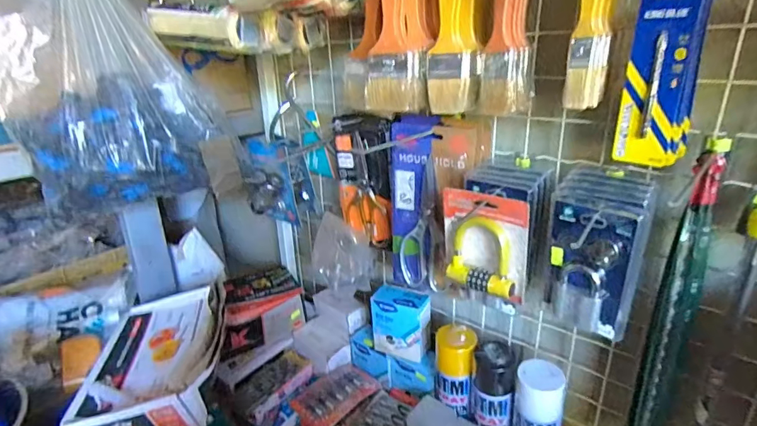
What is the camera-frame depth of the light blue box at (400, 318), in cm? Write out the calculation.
Edges: (400, 287), (400, 359)
Actual size across the view ≈ 12.8 cm
Apparent size = 359 - 287 = 72 px
Focal length ≈ 430 px
Distance = focal length * actual size / apparent size = 430 * 12.8 / 72 = 76.4 cm
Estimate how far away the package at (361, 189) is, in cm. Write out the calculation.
Edges: (370, 114), (372, 245)
Actual size across the view ≈ 22.0 cm
Apparent size = sqrt((372 - 370)^2 + (245 - 114)^2) = 131 px
Distance = focal length * actual size / apparent size = 430 * 22.0 / 131 = 72.2 cm
